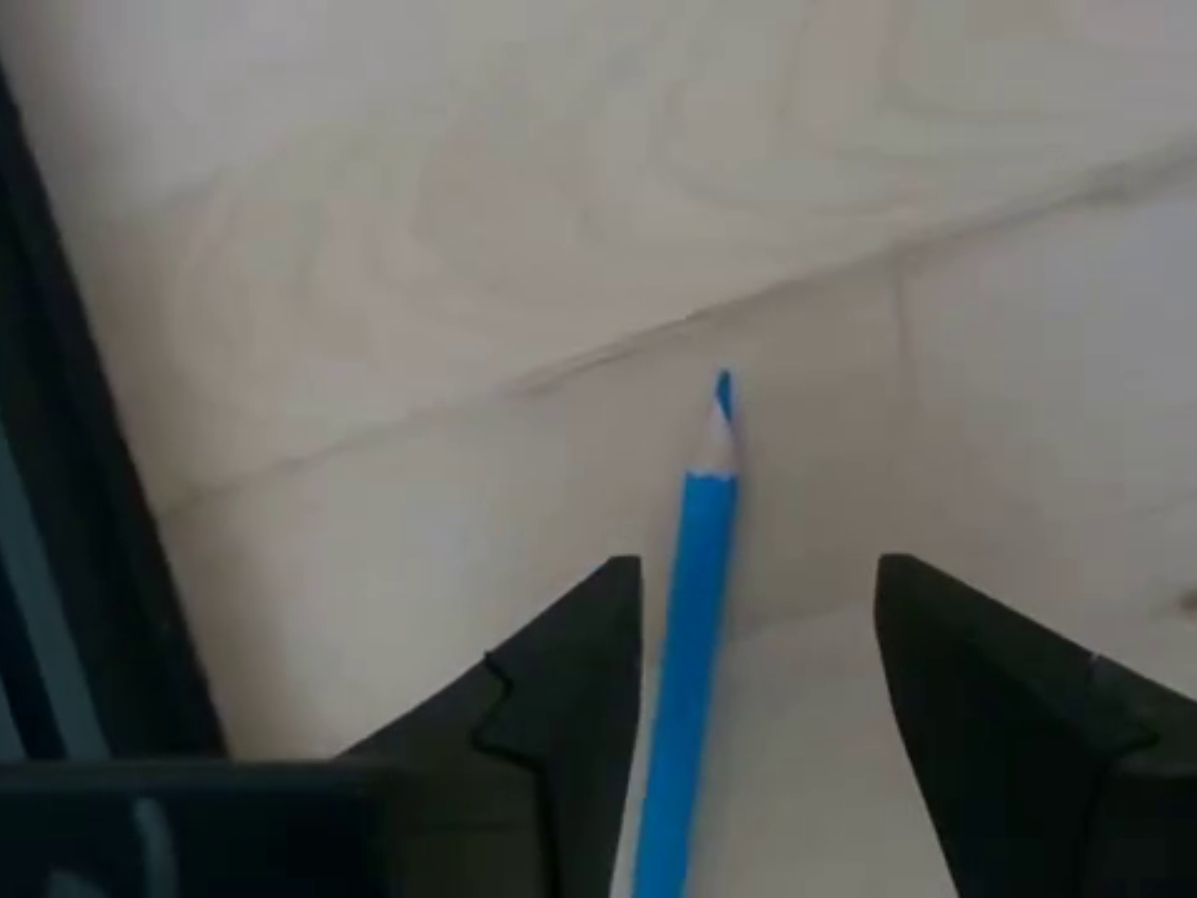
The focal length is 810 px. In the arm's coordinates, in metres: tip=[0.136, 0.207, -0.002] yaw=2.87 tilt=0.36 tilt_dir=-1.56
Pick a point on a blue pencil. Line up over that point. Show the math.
Blue pencil: at (699, 652)
Going straight down, the gripper lands at: (768, 580)
Error right in the image ≈ -0.010 m
Error up in the image ≈ -0.011 m
Image right, in the arm's axes = (cos(yaw), sin(yaw)) = (cos(2.87), sin(2.87)) = (-0.963, 0.268)
Image up, in the arm's axes = (-sin(yaw), cos(yaw)) = (-0.268, -0.963)
Move = error right * image right + error up * image up = -0.010 * (-0.963, 0.268) + (-0.011) * (-0.268, -0.963) = (0.013, 0.008) m
Target = tip + move = (0.136, 0.207) + (0.013, 0.008) = (0.149, 0.215) m
Distance to move = sqrt(0.013^2 + 0.008^2) = 0.015 m
Lined up before moving (within 0.02 m)? 0.015 < 0.02, so yes
